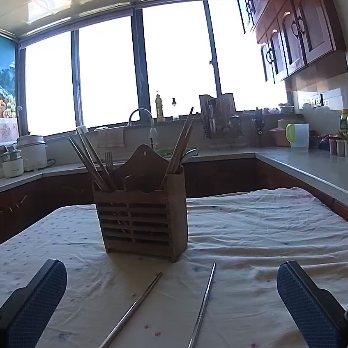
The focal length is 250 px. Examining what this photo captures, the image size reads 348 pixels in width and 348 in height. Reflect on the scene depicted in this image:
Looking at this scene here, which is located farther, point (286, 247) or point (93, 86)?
point (93, 86)

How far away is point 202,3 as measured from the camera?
1997 millimetres

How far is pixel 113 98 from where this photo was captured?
87.78 inches

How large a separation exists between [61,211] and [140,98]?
1.642m

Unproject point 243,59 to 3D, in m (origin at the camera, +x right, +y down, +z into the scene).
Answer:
(0.624, -1.032, 2.048)

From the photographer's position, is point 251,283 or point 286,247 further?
point 286,247

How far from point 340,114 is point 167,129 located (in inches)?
50.66

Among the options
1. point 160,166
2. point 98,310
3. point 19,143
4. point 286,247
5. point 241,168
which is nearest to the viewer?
point 98,310

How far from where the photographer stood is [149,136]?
202.1 centimetres

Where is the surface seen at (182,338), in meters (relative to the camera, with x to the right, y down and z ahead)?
(0.009, 0.163, 0.214)

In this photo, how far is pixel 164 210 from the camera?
376 mm

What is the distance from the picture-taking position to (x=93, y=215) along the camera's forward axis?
2.198 ft

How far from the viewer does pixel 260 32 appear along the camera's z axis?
63.69 inches

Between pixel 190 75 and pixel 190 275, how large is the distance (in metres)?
2.058

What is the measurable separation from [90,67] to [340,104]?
2.125 m

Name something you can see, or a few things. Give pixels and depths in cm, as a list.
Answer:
- clothed worktop [288, 235]: 42.1 cm
- wooden holder [142, 218]: 39.3 cm

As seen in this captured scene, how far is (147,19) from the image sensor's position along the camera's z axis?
6.819 ft

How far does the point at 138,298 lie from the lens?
0.287 meters
